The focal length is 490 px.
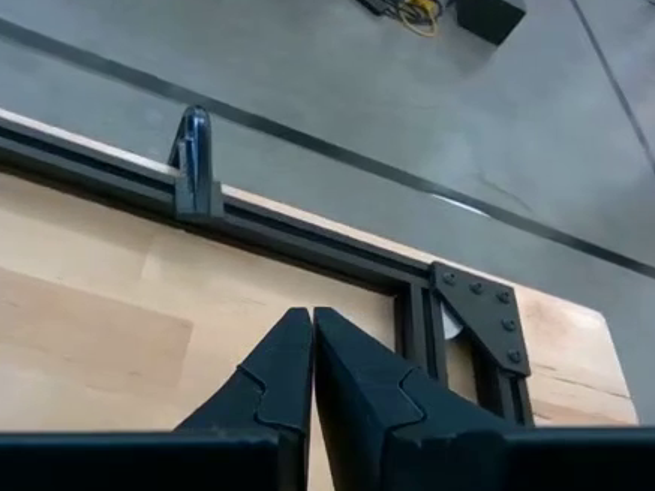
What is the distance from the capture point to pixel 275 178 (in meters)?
1.557

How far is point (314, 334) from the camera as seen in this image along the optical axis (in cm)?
9.1

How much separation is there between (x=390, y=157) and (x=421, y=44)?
0.947 m

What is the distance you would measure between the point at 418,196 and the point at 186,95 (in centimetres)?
89.3

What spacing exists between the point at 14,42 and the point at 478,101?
1.959 metres

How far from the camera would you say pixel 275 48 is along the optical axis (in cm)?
195.6

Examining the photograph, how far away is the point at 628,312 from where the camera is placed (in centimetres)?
197.1

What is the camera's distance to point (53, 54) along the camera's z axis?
1.445 meters

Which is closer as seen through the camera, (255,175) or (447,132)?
(255,175)

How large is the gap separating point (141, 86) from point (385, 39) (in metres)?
1.294

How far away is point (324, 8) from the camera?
2300 millimetres

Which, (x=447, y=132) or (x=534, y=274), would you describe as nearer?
(x=534, y=274)

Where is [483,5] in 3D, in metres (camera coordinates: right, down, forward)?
(0.822, -1.285, 2.706)

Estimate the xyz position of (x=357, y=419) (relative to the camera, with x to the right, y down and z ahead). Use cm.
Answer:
(0.4, 2.6, 7.2)

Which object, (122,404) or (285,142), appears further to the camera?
(285,142)

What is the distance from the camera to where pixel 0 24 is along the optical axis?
141.9 centimetres

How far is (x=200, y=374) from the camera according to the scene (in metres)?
0.228

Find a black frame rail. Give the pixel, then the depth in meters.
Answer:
[197,186], 0.251 meters
